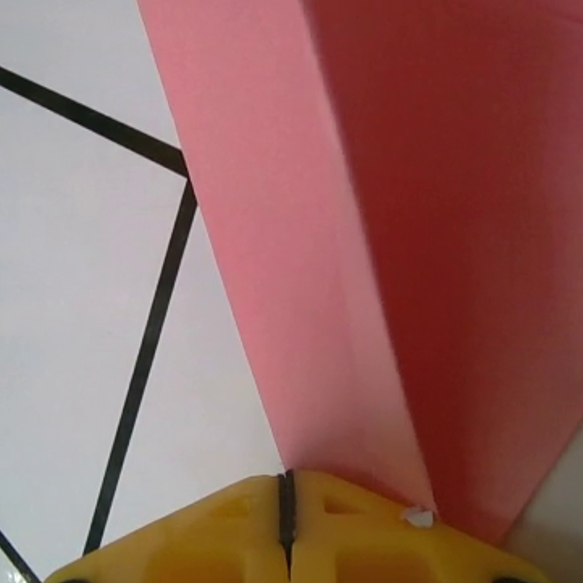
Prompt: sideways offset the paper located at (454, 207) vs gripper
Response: Around 1.9 cm right.

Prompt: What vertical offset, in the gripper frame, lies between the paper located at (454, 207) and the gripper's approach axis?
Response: I'd say 4.6 cm up.

